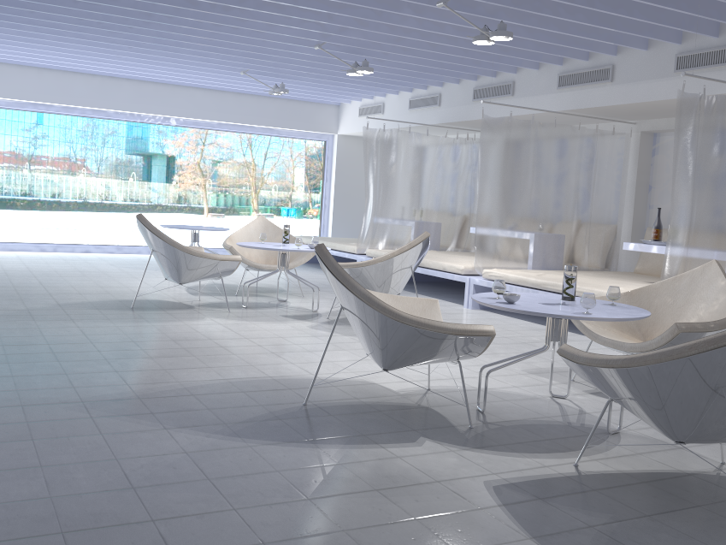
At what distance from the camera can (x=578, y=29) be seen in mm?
6367

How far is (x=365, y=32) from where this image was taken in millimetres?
6959

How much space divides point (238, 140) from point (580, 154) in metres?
6.91

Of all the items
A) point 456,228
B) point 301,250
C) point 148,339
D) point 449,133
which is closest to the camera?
point 148,339

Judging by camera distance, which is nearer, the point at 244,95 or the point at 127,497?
the point at 127,497

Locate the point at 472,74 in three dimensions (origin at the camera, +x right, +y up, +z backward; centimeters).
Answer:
(122, 221, -846)

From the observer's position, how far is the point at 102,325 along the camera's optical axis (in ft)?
17.0

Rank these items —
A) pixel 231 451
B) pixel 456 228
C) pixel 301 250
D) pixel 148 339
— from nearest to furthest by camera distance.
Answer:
pixel 231 451 → pixel 148 339 → pixel 301 250 → pixel 456 228

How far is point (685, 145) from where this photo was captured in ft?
17.5

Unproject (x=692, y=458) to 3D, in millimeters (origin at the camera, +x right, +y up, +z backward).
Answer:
(1347, -759, -3177)

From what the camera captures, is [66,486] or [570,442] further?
[570,442]

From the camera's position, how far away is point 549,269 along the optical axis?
25.6ft

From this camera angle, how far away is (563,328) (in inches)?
143

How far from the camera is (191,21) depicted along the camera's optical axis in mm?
6865

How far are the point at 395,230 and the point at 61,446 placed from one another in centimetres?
695

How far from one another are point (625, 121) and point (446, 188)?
7.75 ft

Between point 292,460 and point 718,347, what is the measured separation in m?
1.49

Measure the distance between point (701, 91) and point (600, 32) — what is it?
3.14 ft

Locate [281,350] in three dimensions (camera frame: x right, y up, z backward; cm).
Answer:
(-51, -49, -476)

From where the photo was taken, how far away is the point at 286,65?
8.84 m

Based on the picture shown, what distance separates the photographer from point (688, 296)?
440 cm

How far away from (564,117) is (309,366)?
5107 mm

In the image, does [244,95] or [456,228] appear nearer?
[456,228]
